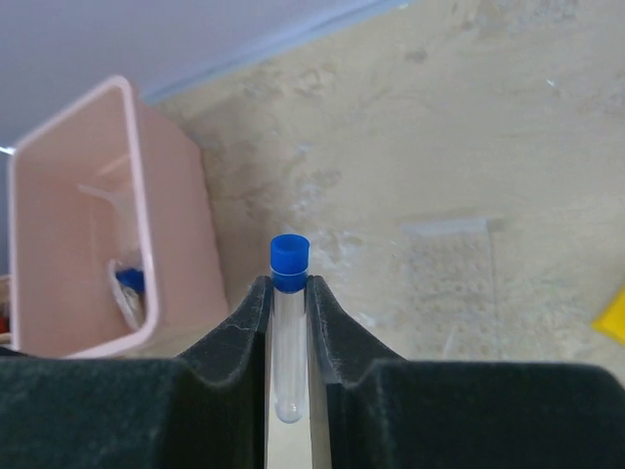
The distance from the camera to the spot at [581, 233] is 37.0 cm.
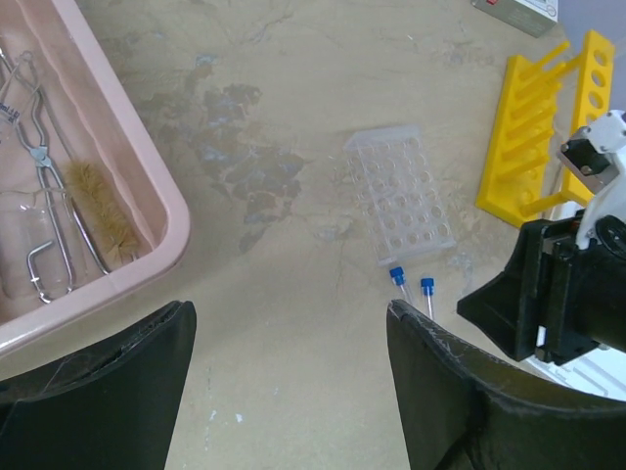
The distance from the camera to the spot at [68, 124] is 35.1 cm.
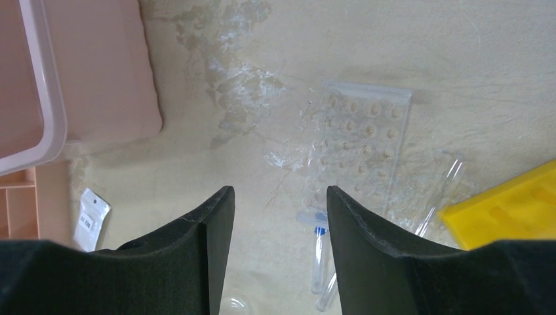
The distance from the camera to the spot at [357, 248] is 8.8 cm.
